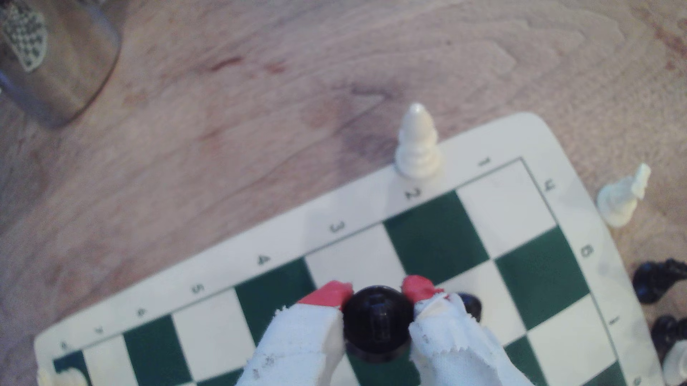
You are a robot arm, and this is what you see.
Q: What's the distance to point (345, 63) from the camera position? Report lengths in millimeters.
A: 234 mm
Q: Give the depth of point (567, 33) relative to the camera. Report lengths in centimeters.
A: 22.6 cm
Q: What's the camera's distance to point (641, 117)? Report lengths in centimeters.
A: 20.1 cm
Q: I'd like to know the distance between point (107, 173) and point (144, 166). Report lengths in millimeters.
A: 31 mm
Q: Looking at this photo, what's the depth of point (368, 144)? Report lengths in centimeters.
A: 21.4 cm
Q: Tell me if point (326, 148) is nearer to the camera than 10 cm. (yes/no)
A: no
